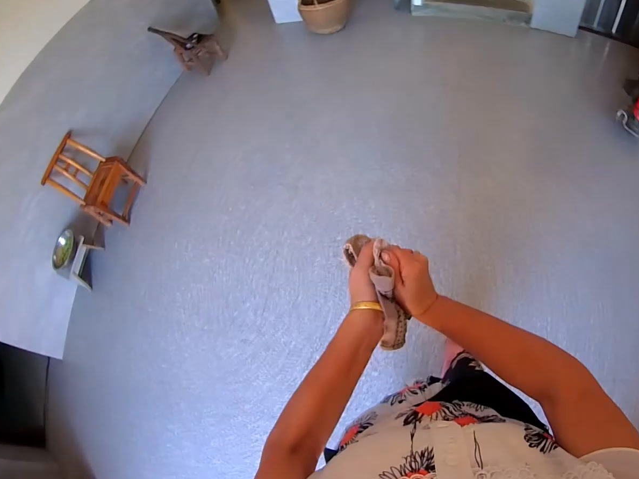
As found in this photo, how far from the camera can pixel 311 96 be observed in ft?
6.070

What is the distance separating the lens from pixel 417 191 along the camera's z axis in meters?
1.403

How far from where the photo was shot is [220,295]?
143.7 cm

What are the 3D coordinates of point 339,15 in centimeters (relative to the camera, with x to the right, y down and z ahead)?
(7.1, -146.4, 180.4)

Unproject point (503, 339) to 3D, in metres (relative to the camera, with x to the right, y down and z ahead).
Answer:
(0.203, 0.116, 0.316)

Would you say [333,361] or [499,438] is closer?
[499,438]

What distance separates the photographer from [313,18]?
1.776 m

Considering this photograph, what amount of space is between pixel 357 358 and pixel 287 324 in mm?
953

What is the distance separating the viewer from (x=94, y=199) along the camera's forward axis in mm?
1495

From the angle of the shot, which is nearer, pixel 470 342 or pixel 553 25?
pixel 470 342

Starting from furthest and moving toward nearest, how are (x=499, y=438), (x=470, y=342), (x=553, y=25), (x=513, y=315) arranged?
(x=553, y=25) → (x=513, y=315) → (x=470, y=342) → (x=499, y=438)

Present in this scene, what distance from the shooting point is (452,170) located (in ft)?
4.641

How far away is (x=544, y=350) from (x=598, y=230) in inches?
51.07

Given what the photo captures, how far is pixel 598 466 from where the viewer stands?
0.137 metres

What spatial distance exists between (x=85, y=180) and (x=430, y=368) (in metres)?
1.984

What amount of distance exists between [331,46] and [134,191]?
5.163ft

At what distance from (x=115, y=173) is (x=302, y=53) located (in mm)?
1417

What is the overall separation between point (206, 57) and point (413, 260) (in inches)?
91.72

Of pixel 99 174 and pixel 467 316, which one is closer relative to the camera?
pixel 467 316

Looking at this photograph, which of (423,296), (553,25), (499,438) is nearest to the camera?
(499,438)

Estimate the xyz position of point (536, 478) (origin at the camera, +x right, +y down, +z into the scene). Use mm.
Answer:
(158, 192, 163)

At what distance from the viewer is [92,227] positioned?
1.638 metres

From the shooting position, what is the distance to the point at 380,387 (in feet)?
3.619
